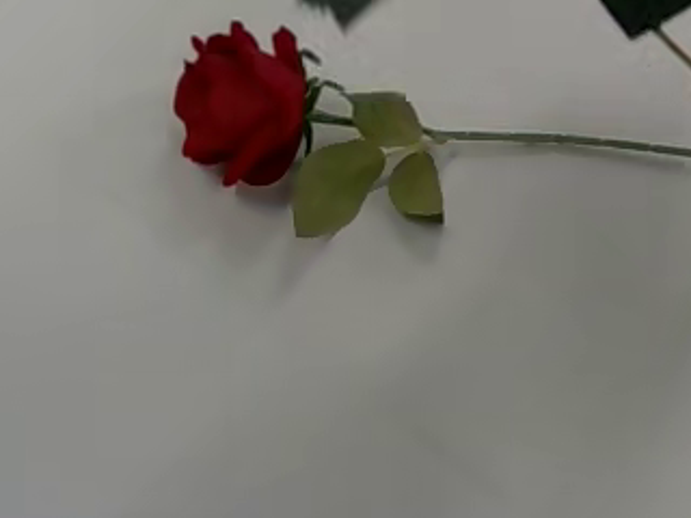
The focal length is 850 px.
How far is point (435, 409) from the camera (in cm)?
40.2
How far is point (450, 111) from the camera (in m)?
0.525
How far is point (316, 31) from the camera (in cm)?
54.2
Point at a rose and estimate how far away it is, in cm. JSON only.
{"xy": [240, 98], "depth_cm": 42.1}
